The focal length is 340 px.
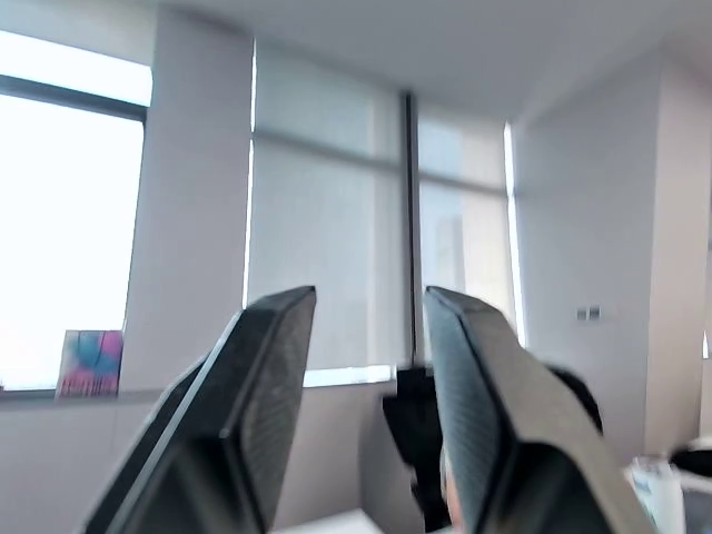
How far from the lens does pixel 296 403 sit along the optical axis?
0.077m

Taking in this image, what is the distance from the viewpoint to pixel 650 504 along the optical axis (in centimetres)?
72.2

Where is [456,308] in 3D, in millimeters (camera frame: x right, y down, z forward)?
(21, 5, 75)

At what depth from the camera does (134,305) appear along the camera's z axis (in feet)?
4.312

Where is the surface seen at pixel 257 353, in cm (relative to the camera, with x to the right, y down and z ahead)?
(-1.9, 1.2, 6.3)

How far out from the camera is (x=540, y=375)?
0.204 feet

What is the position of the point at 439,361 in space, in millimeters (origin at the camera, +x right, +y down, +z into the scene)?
(19, 18, 81)

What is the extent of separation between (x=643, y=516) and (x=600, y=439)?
1.1 cm

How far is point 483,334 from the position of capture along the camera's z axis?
67mm

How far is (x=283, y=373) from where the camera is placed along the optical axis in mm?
69

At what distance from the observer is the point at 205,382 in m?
0.059

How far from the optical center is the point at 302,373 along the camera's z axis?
0.082m

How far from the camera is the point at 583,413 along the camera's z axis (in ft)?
0.189

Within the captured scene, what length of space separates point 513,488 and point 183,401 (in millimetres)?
58
